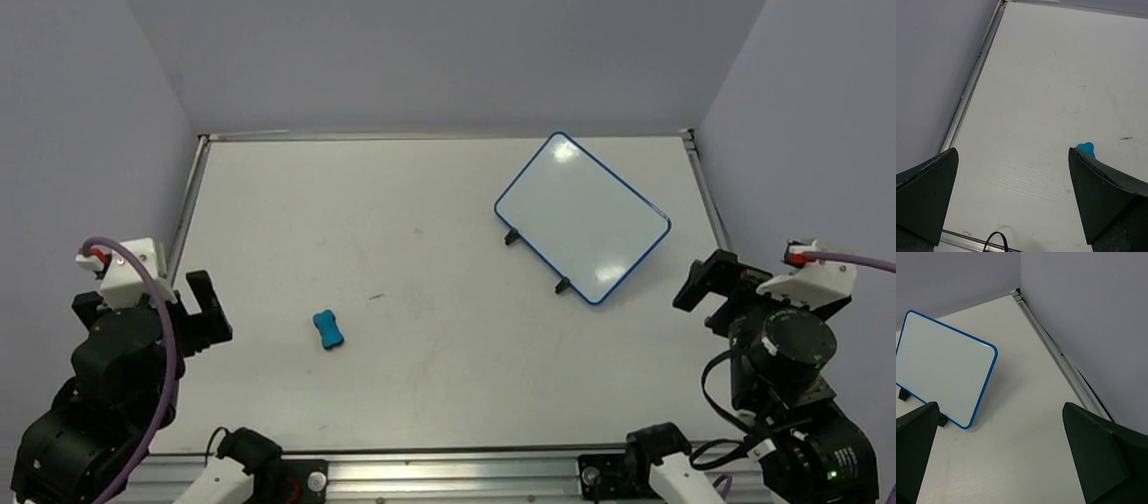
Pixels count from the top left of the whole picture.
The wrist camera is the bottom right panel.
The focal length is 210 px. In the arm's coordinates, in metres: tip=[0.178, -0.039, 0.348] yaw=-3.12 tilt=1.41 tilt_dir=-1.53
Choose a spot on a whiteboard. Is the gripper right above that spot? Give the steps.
Whiteboard: at (942, 375)
Where the gripper would land: (1020, 469)
Error right in the image ≈ -0.177 m
Error up in the image ≈ 0.207 m
Image right, in the arm's axes = (cos(yaw), sin(yaw)) = (cos(-3.12), sin(-3.12)) = (-1.000, -0.022)
Image up, in the arm's axes = (-sin(yaw), cos(yaw)) = (0.022, -1.000)
Move = error right · image right + error up · image up = -0.177 · (-1.000, -0.022) + 0.207 · (0.022, -1.000) = (0.182, -0.203) m
Target = tip + move = (0.178, -0.039) + (0.182, -0.203) = (0.360, -0.242) m
Length of the move = √(0.182² + (-0.203)²) = 0.273 m
Lined up (within 0.02 m)? 0.273 ≥ 0.02, so no
